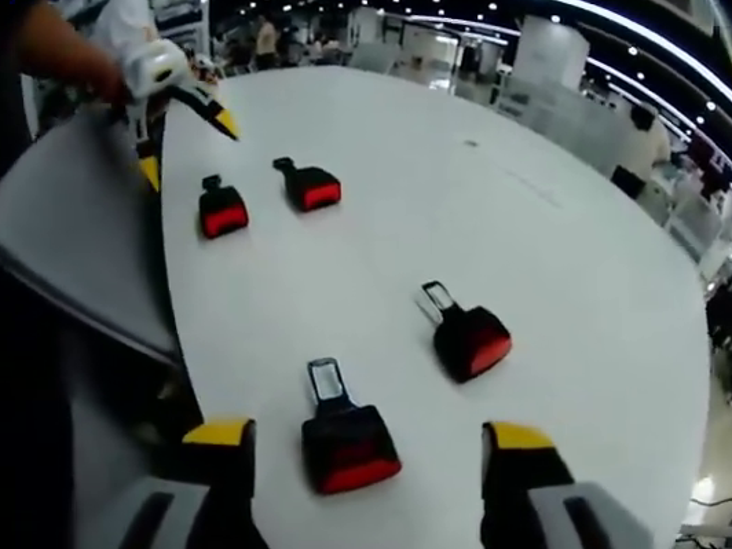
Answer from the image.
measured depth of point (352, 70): 1439 millimetres
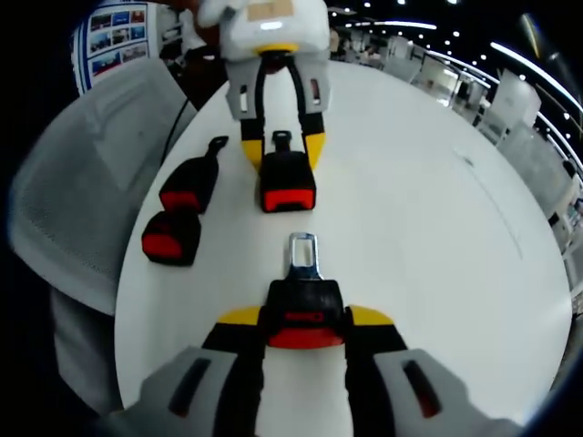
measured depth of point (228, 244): 162 millimetres
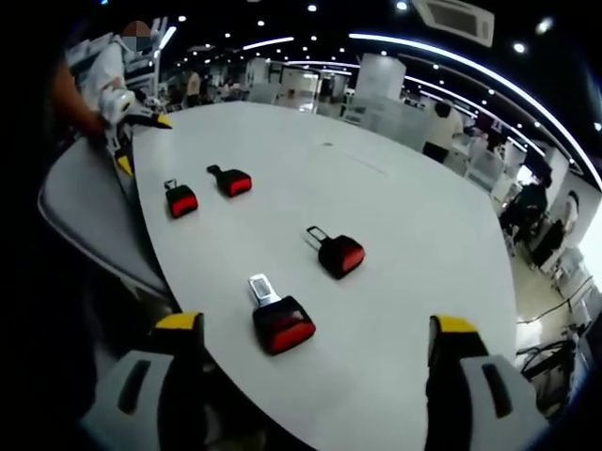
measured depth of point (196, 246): 249 millimetres
